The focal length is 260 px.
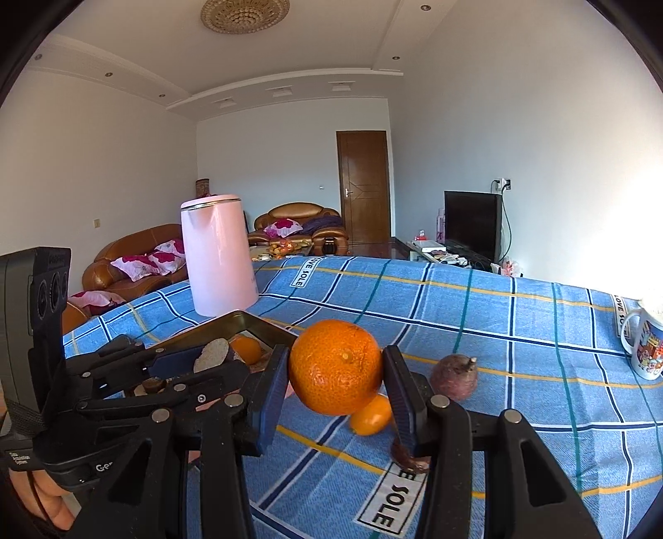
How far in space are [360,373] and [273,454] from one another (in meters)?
0.143

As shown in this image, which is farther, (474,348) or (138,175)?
(138,175)

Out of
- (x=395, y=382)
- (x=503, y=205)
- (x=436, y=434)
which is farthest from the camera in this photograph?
(x=503, y=205)

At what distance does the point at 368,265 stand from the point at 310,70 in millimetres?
3820

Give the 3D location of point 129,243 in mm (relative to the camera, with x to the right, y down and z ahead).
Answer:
(-2246, -461, 2082)

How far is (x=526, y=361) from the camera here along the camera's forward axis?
243mm

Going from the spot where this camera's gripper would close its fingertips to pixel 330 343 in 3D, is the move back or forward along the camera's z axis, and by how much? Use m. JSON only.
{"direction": "back", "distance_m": 0.021}

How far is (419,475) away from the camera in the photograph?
148mm

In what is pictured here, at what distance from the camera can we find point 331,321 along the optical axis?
122 millimetres

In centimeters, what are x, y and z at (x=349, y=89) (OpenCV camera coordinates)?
(25.1, -325.6, 330.0)

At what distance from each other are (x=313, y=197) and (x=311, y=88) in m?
1.956

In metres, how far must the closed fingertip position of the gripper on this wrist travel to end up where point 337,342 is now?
0.024

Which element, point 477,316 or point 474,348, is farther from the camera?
point 477,316

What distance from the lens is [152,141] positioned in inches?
102.12

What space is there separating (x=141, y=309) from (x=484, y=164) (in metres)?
2.129

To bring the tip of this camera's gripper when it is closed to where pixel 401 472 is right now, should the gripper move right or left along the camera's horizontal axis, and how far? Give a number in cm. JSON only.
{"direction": "right", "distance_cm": 5.1}

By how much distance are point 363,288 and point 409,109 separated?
3.539m

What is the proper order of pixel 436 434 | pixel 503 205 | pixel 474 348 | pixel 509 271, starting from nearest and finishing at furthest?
1. pixel 436 434
2. pixel 474 348
3. pixel 509 271
4. pixel 503 205

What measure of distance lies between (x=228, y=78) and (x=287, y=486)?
14.038ft

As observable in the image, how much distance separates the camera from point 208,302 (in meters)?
0.432

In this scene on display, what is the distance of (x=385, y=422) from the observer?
0.624ft

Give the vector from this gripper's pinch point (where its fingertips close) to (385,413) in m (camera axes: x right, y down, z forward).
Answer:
(0.042, 0.071, 0.062)

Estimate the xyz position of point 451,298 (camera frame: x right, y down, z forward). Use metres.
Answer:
(0.182, 0.020, 0.371)

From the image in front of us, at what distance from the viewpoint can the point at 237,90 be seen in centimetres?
284.7

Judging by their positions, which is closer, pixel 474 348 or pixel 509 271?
pixel 474 348

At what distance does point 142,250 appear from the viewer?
2235mm

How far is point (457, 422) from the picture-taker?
63 mm
